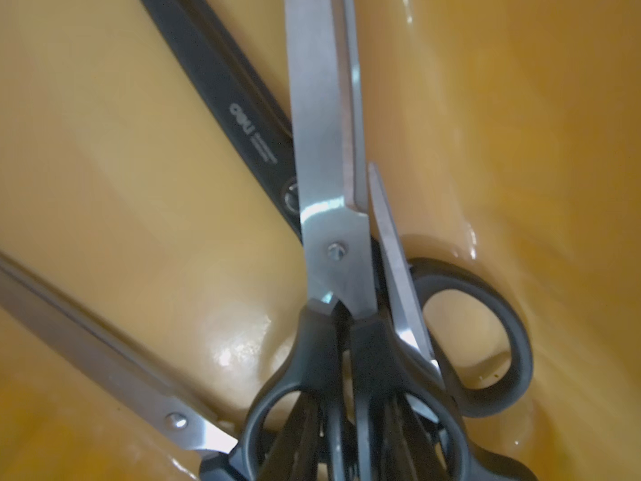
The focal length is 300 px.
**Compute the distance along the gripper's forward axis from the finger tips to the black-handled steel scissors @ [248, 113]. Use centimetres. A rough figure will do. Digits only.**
1

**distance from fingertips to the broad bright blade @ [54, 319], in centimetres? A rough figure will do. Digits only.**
9

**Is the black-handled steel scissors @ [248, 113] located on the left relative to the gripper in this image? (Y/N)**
Y

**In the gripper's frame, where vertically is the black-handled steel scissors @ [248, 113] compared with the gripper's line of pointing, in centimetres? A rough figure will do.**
up by 8

